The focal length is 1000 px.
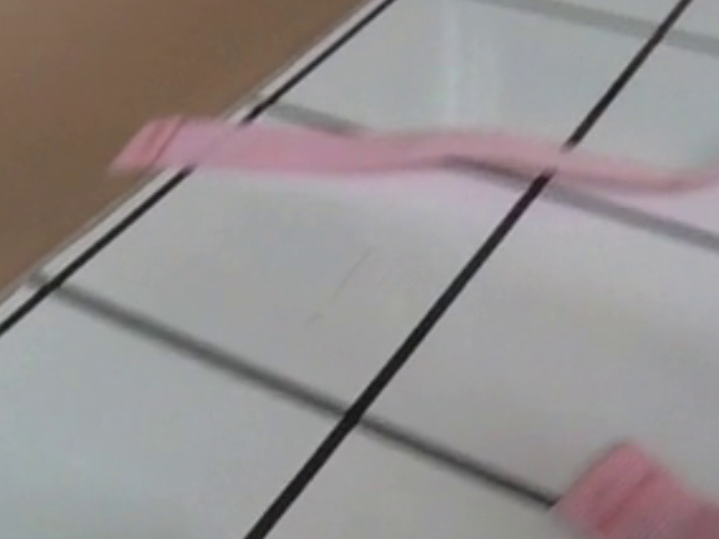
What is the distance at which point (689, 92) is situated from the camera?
0.33 meters

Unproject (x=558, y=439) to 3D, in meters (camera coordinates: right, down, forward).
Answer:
(0.046, 0.040, 0.229)

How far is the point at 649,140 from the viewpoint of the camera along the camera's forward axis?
0.32 m

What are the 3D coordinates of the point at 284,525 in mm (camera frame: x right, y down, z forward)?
(-16, 57, 219)

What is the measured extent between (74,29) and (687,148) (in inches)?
7.72

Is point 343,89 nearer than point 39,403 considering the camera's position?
No

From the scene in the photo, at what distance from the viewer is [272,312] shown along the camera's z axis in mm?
273

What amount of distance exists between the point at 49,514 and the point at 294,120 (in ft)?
0.54

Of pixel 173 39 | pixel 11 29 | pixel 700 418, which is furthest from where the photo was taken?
pixel 173 39

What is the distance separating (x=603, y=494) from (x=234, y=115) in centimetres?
19.5

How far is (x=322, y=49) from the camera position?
37.8cm

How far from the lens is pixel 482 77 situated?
0.35 m

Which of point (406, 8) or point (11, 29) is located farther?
point (406, 8)

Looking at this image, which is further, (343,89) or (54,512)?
(343,89)

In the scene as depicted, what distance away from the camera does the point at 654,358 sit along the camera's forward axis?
24.5cm

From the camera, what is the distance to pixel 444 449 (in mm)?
230

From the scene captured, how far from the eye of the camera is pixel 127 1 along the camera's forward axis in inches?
13.64

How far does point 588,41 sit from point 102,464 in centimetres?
22.9

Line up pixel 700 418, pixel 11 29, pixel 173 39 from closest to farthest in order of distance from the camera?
pixel 700 418, pixel 11 29, pixel 173 39

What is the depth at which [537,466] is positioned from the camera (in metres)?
0.22

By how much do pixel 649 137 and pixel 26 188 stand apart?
194 millimetres

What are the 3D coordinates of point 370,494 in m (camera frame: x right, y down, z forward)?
(0.003, 0.051, 0.223)

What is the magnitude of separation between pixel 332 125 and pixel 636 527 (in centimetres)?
17.9
